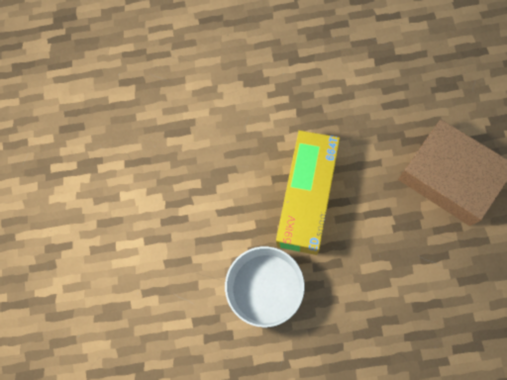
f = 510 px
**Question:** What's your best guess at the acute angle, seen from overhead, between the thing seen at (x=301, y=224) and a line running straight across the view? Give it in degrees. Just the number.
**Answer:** 78

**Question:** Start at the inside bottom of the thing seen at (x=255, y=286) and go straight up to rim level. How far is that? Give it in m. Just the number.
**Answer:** 0.05

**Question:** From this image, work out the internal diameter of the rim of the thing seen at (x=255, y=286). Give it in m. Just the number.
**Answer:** 0.10

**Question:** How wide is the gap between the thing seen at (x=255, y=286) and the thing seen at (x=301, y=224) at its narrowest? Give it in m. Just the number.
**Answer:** 0.01

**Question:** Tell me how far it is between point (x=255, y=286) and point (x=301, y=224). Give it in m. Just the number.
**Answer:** 0.11

